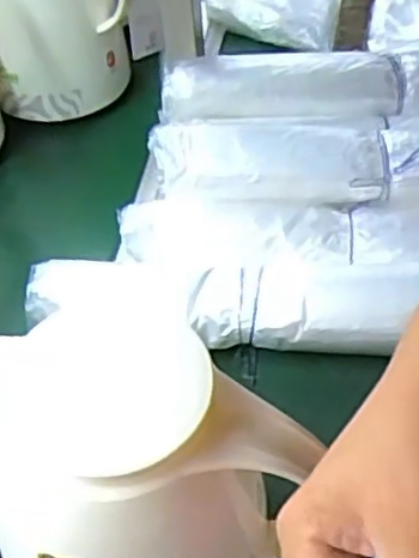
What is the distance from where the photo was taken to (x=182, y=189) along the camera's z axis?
665 mm

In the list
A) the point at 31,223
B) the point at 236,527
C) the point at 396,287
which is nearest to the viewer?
the point at 236,527

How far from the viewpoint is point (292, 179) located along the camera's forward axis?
0.67 meters

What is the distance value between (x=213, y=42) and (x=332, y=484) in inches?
32.27

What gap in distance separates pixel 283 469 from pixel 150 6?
587 millimetres

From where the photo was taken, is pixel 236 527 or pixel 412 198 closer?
pixel 236 527

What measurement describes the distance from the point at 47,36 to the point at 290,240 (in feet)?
1.10

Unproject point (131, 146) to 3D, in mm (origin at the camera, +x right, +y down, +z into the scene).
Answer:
(-86, -147, 887)

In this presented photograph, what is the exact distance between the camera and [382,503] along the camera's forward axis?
239 millimetres

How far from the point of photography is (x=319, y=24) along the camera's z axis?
0.95 metres

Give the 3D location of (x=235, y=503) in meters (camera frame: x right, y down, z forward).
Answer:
(0.015, 0.125, 0.420)

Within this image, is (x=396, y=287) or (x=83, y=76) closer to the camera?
(x=396, y=287)

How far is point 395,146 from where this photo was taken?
2.213ft

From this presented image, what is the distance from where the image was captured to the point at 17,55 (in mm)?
807

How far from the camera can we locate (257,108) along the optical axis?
2.390ft

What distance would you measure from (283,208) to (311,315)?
113 mm

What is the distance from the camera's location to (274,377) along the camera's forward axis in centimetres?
65.1

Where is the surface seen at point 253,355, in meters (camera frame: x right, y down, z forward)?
(0.038, 0.065, 0.648)

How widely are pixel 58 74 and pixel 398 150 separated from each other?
36.6cm

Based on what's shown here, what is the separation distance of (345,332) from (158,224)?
0.18 meters

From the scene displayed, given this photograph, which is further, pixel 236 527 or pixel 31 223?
pixel 31 223

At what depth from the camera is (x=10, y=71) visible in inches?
32.25

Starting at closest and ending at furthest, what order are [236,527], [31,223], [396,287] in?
[236,527] → [396,287] → [31,223]
